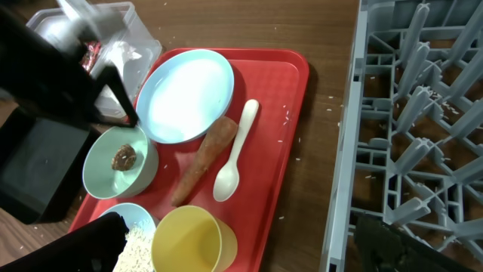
Is the white spoon at x=227, y=180 located right of the jaws in this frame? Yes or no?
=> no
Are the robot's fingers to the right of the carrot stick at x=222, y=131? Yes or no?
=> yes
The carrot stick at x=222, y=131 needs to end up where the red tray at x=270, y=71 is; how far left/right, up/down and forward/back should it go by the camera's axes? In meters, please. Use signs: + is right and up and forward.
=> 0.074, 0.097, 0.056
Vertically in the frame, which direction is the white spoon at x=227, y=180 from the red tray at x=270, y=71: down or up?
=> down
